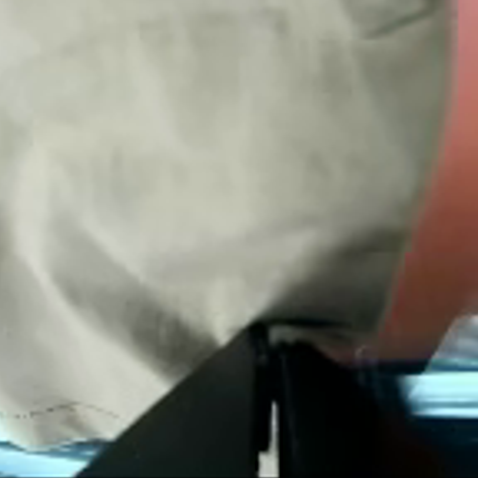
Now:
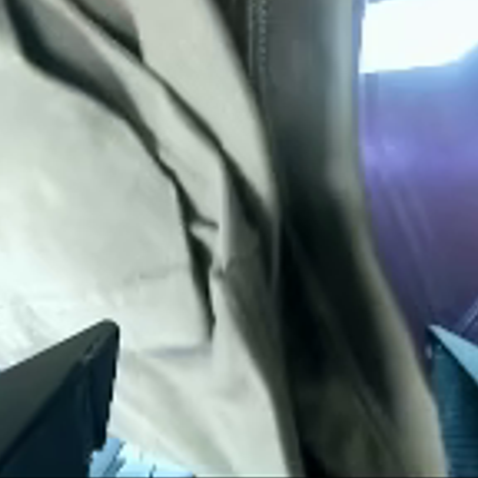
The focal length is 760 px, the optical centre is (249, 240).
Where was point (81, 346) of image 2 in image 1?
on the gripper
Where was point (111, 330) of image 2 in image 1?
on the gripper
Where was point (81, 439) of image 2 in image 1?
on the gripper
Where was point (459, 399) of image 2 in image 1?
on the gripper
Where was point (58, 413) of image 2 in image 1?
on the gripper
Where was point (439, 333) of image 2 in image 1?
on the gripper
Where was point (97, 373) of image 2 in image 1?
on the gripper
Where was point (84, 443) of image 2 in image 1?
on the gripper
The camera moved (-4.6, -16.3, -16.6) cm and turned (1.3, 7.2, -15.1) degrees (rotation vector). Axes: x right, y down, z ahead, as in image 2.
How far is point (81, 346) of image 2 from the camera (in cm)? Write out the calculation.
Match in image 1: it moves with the camera, so can't triangulate
Depth by eye: about 14.8 cm
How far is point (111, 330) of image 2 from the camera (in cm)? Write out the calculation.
Match in image 1: it moves with the camera, so can't triangulate
Depth by eye: about 16.1 cm
